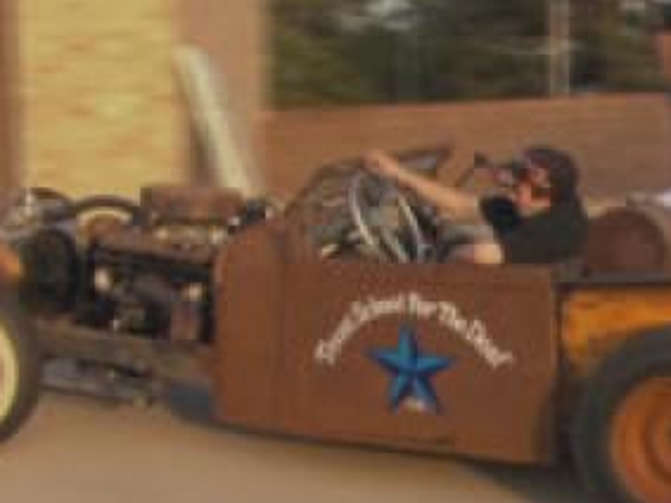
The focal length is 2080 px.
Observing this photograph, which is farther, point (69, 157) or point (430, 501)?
point (69, 157)

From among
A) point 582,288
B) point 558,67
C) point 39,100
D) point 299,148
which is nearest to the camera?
point 582,288

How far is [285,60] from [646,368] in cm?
3907

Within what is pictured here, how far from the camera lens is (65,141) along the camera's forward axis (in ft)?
49.3

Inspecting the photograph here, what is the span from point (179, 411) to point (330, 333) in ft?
4.85

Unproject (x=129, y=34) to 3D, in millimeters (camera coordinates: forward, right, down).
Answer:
(15003, -1486, -1562)

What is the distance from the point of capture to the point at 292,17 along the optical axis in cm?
5027

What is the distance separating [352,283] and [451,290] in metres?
0.35

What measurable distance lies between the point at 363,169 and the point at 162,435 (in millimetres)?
1341

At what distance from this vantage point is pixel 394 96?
48.4 meters

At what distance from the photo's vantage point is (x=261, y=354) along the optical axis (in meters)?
6.77

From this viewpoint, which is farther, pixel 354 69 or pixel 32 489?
pixel 354 69

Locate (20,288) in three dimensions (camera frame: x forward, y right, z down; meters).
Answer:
(7.43, -1.13, 0.13)

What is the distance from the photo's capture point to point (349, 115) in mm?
23884

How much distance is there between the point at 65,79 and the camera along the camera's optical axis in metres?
15.0

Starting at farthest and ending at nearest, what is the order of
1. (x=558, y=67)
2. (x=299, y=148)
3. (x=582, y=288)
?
1. (x=558, y=67)
2. (x=299, y=148)
3. (x=582, y=288)

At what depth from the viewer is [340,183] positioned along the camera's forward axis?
699 centimetres

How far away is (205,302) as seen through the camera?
23.4ft

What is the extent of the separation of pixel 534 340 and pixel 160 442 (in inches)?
69.0

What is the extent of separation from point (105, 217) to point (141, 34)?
23.8ft

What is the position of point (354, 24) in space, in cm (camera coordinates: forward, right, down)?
(5140, 47, -558)

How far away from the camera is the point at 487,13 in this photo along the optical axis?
4955 cm

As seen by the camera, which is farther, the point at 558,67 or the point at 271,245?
the point at 558,67
